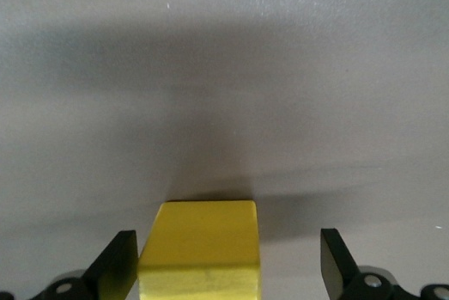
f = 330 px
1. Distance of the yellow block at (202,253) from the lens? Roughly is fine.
I'd say 13 centimeters.
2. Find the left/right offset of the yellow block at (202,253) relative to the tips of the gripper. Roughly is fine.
I'd say 1 centimeter to the left.
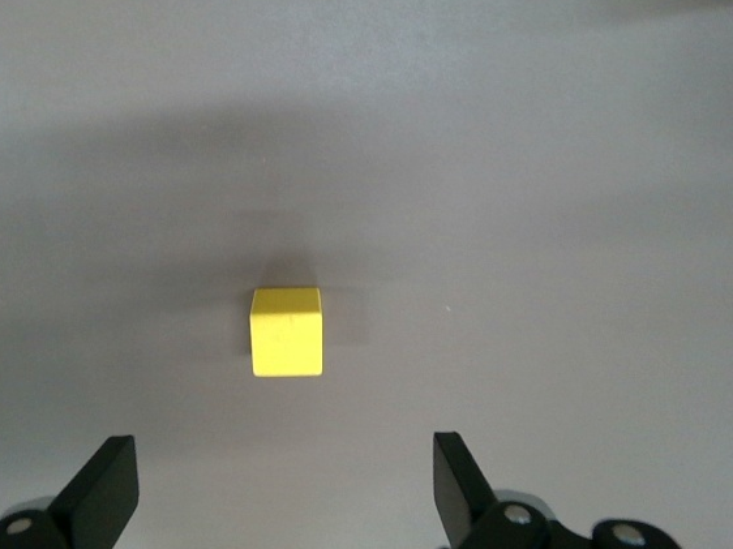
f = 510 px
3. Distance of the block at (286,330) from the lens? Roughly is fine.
I'd say 35 centimeters.
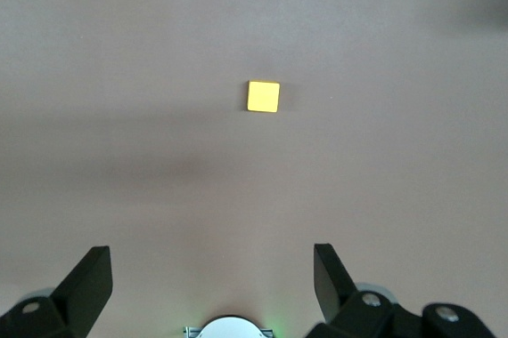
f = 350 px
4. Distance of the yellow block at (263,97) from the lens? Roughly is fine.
I'd say 58 centimeters.
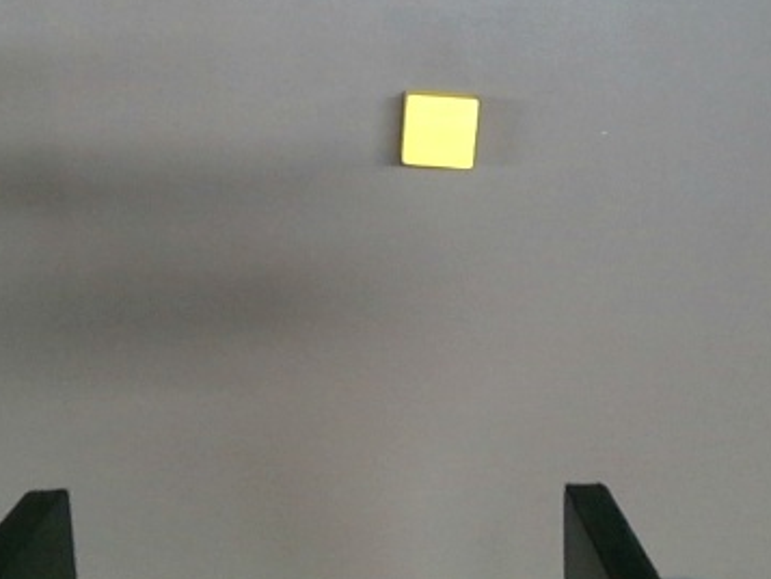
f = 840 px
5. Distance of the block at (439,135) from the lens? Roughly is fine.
I'd say 58 centimeters.
